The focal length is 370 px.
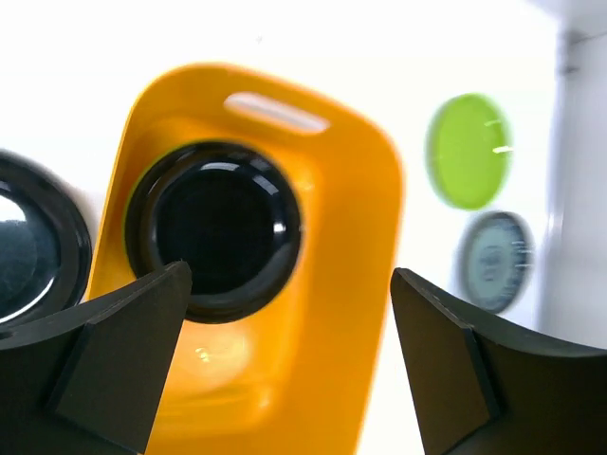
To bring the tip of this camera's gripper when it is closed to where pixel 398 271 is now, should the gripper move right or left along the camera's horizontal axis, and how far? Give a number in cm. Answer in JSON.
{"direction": "right", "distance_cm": 4.2}

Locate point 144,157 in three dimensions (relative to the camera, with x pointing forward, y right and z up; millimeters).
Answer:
(292, -125, 58)

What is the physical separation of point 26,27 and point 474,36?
48.6 cm

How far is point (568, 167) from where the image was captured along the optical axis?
65.4 cm

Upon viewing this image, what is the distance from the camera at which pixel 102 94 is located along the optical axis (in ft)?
0.93

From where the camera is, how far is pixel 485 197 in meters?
0.51

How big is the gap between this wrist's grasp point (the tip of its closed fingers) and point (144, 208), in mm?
164

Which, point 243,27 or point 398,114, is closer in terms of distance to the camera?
point 243,27

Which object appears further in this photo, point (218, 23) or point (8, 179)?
point (218, 23)

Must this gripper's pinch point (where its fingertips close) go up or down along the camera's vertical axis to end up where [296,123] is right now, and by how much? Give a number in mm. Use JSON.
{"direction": "up", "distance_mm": 102}

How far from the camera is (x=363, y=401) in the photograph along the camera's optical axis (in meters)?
0.29

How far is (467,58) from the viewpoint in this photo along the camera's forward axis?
478 mm

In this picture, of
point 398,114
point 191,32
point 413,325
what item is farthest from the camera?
point 398,114

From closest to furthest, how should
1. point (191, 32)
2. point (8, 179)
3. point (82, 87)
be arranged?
point (8, 179) → point (82, 87) → point (191, 32)

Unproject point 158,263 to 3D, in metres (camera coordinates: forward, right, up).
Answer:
(0.275, -0.107, -0.024)

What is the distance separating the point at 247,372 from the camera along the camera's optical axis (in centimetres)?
36.5

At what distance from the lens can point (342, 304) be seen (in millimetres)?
333

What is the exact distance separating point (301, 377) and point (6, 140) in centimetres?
31.1

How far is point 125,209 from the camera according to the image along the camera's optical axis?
0.893ft

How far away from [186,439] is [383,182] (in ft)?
0.93

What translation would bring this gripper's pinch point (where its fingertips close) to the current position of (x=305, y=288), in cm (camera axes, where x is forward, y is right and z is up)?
(23.0, 0.8, -4.2)

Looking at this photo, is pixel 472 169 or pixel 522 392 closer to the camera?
pixel 522 392

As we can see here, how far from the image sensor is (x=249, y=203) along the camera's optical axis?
1.033 feet

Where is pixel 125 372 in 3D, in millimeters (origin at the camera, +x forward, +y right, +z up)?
(99, -48, -38)

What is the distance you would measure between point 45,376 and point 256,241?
0.25 metres

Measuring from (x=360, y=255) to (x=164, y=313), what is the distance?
8.59 inches

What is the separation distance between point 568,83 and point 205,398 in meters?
0.73
